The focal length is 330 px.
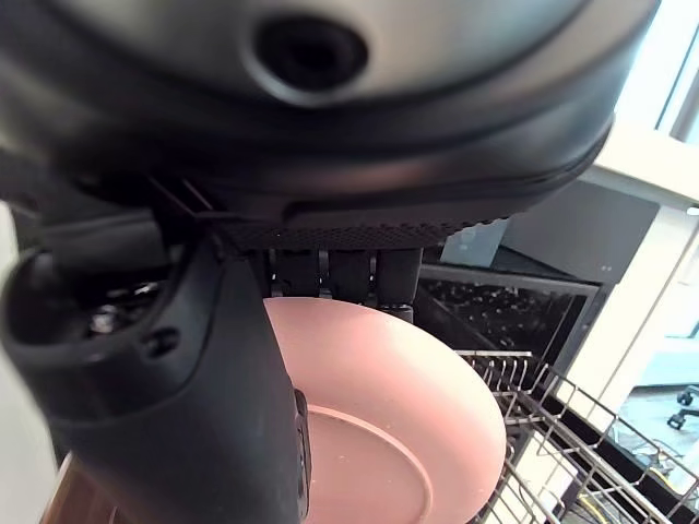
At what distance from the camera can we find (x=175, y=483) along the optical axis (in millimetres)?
62

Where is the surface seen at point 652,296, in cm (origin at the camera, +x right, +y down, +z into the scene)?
(49.2, 3.5, 52.8)

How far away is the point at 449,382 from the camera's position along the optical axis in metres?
0.126

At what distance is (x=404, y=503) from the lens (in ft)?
0.505

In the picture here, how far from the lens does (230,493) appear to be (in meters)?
0.071

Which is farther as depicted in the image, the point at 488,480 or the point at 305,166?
the point at 488,480

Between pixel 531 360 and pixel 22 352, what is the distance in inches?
21.00

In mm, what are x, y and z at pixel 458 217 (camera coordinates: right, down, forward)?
(22, -11, 66)

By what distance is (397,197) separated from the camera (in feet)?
0.186

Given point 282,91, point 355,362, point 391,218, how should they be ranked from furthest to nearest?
1. point 355,362
2. point 391,218
3. point 282,91

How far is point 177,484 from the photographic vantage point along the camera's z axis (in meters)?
0.062

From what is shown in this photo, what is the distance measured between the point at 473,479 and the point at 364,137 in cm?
15.3

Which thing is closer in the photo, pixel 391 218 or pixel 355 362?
pixel 391 218

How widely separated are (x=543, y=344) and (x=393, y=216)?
0.537m

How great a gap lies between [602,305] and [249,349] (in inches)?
23.26

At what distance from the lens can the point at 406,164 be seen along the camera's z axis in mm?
52

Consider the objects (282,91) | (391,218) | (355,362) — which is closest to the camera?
(282,91)

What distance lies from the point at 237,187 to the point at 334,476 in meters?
0.140

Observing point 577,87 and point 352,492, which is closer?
point 577,87

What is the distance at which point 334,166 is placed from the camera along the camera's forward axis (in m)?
0.052

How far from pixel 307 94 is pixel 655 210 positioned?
21.93 inches

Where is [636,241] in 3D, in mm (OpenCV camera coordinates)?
(393, -45, 447)

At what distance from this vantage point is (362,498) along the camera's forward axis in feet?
0.506
